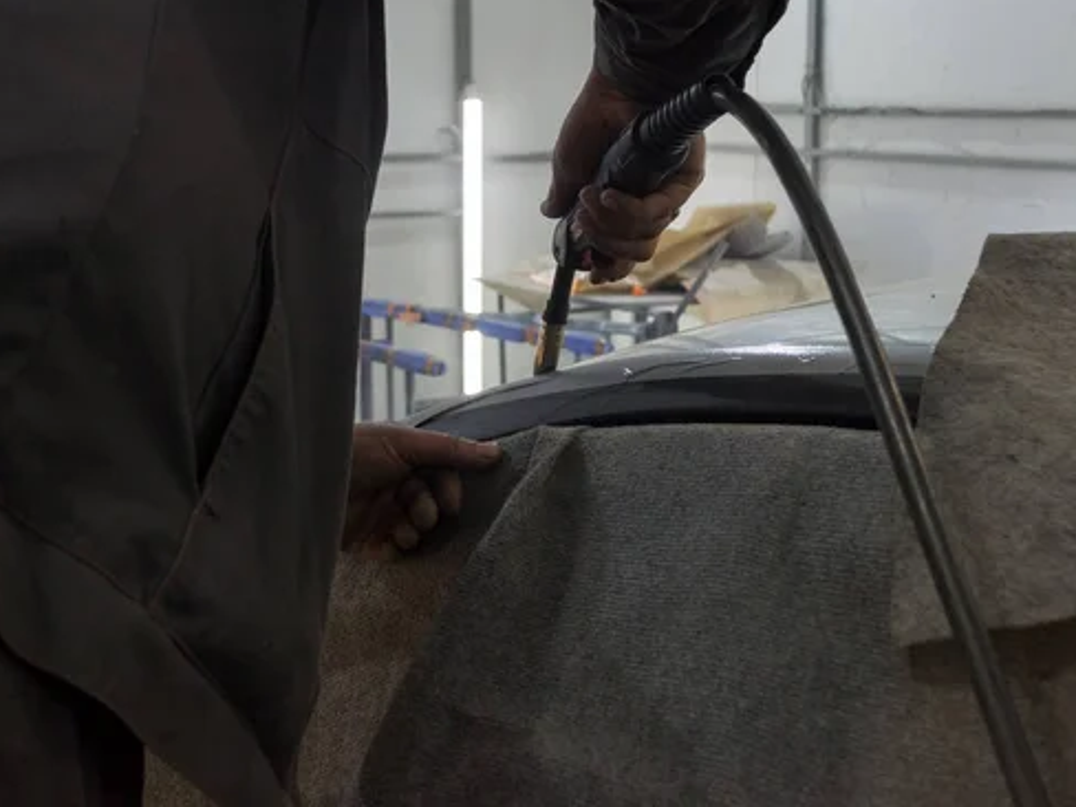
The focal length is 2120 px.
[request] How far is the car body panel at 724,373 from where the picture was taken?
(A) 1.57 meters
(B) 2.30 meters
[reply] (B) 2.30 meters
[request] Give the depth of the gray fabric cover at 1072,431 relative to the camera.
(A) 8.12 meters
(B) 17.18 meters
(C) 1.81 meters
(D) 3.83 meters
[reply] (C) 1.81 meters
